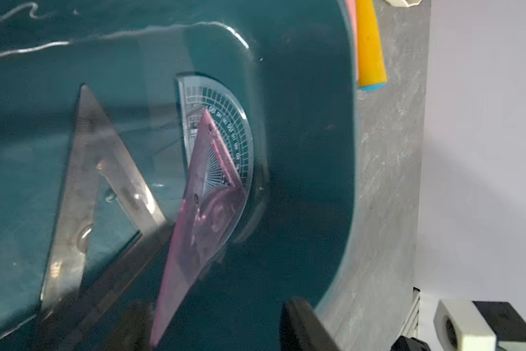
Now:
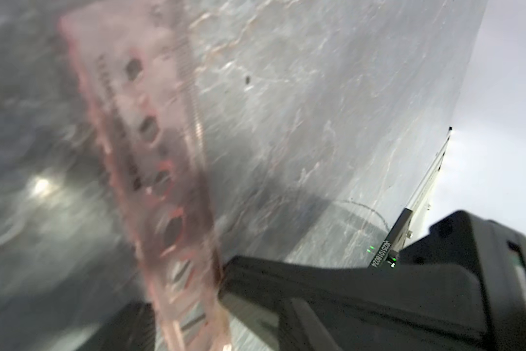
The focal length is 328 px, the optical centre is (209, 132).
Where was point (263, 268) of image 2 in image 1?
moved
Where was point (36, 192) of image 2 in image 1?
out of view
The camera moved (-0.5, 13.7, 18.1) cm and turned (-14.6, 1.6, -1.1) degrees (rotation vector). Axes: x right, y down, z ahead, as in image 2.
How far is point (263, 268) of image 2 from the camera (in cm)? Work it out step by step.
Same point in image 1: it moved, so can't triangulate
Depth ≈ 10.8 cm
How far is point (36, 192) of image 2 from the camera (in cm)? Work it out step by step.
Same point in image 1: out of view, so can't triangulate
Depth ≈ 6.3 cm
